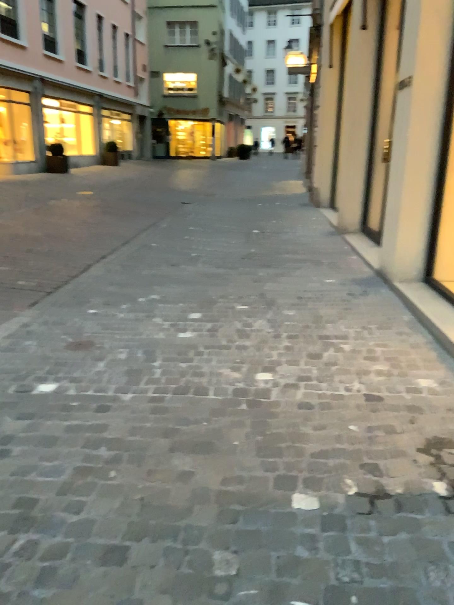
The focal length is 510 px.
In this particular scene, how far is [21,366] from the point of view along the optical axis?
10.00 feet

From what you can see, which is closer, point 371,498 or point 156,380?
point 371,498

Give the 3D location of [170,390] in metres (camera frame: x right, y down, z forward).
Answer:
(-0.30, 0.50, 2.69)

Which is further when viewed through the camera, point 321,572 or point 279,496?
point 279,496

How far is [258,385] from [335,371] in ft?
1.59

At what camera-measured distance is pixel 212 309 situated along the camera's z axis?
13.0 feet

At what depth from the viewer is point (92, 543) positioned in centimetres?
166

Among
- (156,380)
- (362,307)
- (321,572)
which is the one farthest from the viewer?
(362,307)

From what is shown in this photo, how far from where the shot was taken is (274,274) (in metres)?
4.99

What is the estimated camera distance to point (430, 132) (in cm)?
401

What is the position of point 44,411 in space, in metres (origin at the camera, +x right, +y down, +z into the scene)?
(-0.90, 0.57, 2.51)

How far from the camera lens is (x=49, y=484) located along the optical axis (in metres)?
1.96

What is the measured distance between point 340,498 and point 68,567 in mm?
953

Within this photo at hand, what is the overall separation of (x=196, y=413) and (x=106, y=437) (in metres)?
0.44

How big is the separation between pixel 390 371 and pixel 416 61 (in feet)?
8.36

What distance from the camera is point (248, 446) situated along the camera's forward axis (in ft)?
7.16

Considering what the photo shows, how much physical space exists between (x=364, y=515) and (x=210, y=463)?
63 centimetres

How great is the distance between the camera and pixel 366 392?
264 cm

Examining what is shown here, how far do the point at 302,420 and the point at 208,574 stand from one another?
98cm

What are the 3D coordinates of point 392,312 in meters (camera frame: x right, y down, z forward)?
(1.27, 0.12, 3.85)

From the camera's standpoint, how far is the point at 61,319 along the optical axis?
3.82 metres

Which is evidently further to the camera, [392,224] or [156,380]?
[392,224]

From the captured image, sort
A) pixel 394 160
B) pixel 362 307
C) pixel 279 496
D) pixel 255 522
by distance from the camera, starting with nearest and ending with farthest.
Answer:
pixel 255 522
pixel 279 496
pixel 362 307
pixel 394 160
